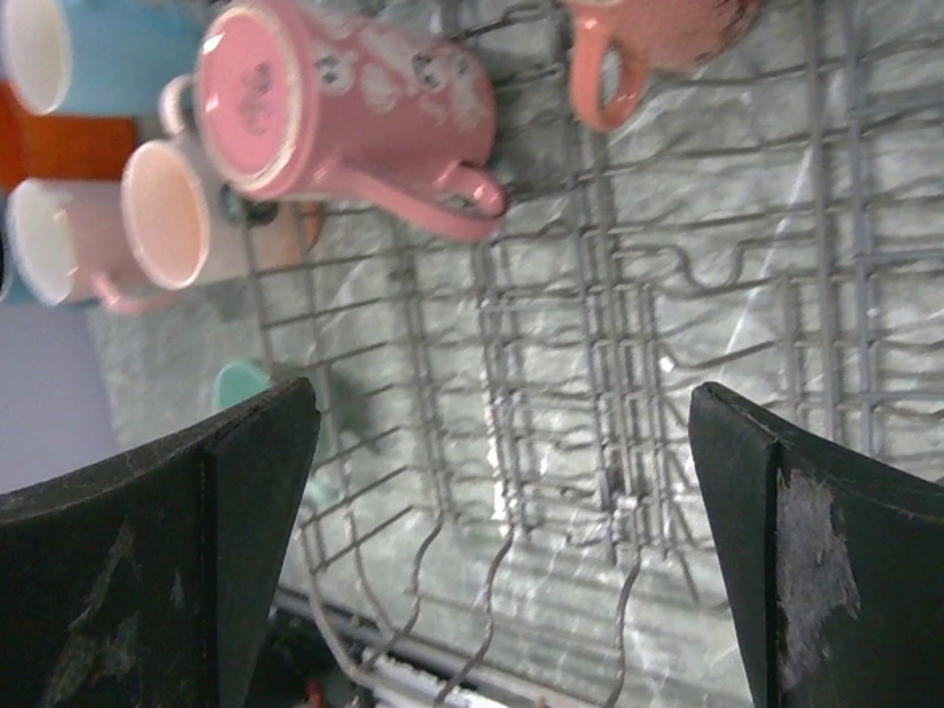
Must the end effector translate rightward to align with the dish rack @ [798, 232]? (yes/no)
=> Yes.
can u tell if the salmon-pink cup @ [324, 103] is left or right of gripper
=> Left.
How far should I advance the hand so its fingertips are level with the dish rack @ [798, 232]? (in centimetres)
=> 12.4cm.
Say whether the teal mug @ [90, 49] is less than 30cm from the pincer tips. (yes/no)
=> No.
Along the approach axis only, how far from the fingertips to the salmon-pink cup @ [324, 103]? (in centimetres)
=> 14.1cm.
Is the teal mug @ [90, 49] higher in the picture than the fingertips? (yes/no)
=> Yes.
